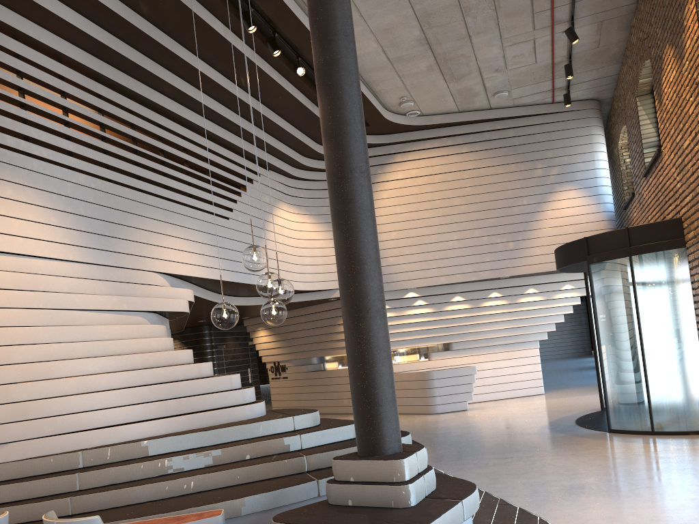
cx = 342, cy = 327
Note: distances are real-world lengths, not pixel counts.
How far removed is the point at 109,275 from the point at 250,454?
278 centimetres

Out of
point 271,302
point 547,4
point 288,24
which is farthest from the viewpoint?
point 547,4

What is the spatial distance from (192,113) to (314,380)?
791 centimetres

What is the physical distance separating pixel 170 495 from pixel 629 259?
6.41m

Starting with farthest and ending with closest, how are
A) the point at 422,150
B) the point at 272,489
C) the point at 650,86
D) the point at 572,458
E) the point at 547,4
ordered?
the point at 422,150, the point at 650,86, the point at 547,4, the point at 572,458, the point at 272,489

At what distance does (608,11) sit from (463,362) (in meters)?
7.49

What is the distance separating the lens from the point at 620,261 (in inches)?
319

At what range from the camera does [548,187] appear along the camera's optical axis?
1248 cm

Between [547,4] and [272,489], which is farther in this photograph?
[547,4]

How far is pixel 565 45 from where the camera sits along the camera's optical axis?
9.91 metres

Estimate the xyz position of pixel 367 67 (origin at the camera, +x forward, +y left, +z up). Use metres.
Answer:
(9.89, -0.41, 4.27)

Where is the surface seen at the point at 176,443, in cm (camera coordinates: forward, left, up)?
(613, 169, -118)

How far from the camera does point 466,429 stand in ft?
33.3

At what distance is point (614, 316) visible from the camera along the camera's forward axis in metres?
8.23

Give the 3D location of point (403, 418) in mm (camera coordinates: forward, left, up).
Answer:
(12535, -1262, -1907)

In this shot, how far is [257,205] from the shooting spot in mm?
11011

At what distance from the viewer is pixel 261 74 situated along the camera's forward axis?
8.93 metres

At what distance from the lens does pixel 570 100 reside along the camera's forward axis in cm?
1170

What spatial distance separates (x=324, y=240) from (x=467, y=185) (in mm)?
3220

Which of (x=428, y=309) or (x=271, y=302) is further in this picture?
(x=428, y=309)

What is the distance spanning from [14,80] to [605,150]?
1097 centimetres

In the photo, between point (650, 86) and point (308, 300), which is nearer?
point (650, 86)

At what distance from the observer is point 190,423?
648 centimetres
